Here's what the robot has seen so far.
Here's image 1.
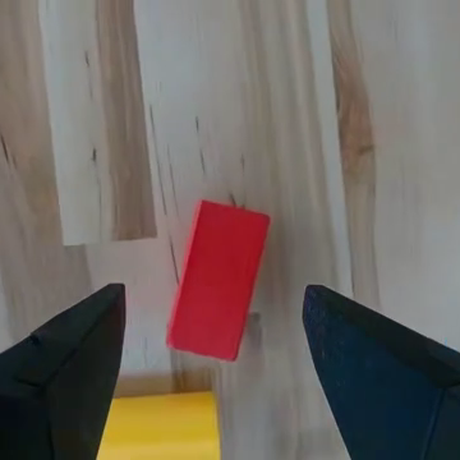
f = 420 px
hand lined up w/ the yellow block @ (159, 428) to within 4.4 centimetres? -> Nope
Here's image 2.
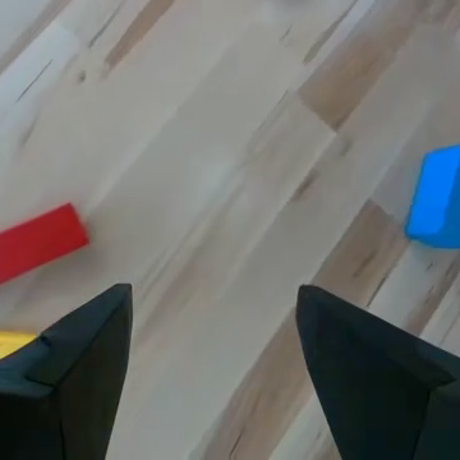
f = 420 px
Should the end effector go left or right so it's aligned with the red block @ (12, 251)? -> Left
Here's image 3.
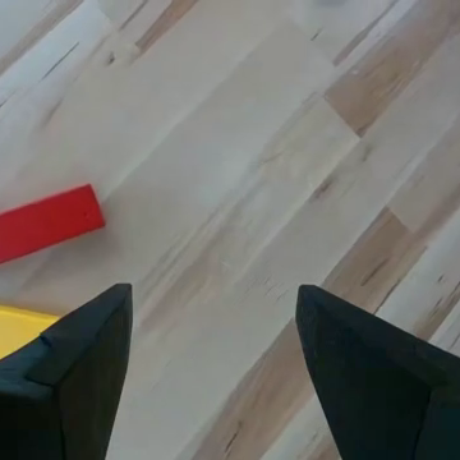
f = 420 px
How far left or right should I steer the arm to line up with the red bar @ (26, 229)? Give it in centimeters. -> Left 9.3 centimetres
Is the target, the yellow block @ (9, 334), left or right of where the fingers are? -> Left
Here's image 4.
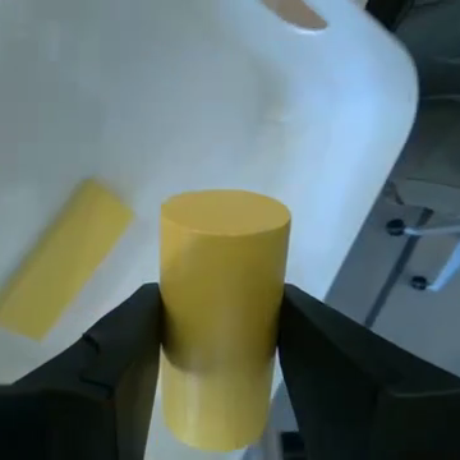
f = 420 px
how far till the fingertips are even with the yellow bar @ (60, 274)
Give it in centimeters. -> ~8.5 centimetres
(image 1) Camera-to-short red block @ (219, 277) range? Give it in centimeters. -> ~16.5 centimetres
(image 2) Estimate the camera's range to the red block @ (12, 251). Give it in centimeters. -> ~21.7 centimetres
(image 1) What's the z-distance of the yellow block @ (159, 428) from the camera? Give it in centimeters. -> ~17.4 centimetres
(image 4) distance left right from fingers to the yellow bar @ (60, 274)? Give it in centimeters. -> Left 7.0 centimetres
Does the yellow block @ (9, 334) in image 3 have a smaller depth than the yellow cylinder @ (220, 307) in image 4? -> Nope
